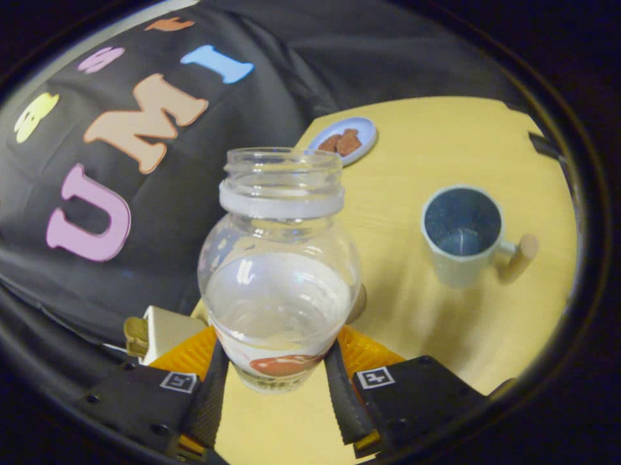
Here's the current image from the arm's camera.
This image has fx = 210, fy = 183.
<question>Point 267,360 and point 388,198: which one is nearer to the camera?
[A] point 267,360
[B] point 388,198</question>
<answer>A</answer>
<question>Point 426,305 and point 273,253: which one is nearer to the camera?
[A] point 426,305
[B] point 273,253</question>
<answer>B</answer>
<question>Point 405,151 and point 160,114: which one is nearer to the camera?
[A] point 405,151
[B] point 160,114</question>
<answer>A</answer>
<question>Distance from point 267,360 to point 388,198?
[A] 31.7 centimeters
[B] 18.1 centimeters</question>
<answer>A</answer>
